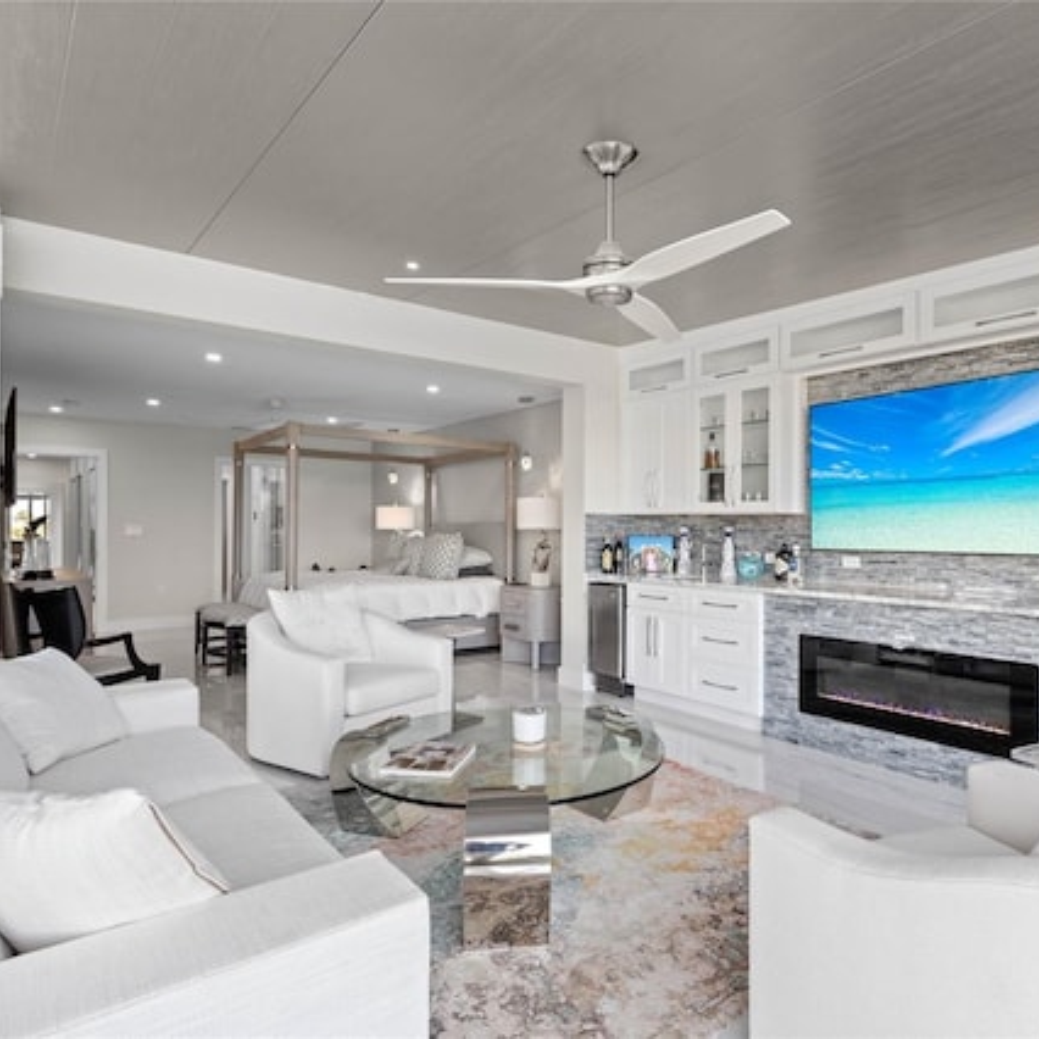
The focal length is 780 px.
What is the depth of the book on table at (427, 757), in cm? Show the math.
Opposite edges: (383, 759), (473, 759)
Actual span ≈ 29.5 cm
Span in pixels = 473 - 383 = 90 px
Depth = focal length × actual span / span in pixels = 780 × 29.5 / 90 = 255.7 cm
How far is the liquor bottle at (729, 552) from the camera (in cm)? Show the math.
Opposite edges: (728, 526), (728, 584)
Actual span ≈ 39.1 cm
Span in pixels = 584 - 526 = 58 px
Depth = focal length × actual span / span in pixels = 780 × 39.1 / 58 = 525.8 cm
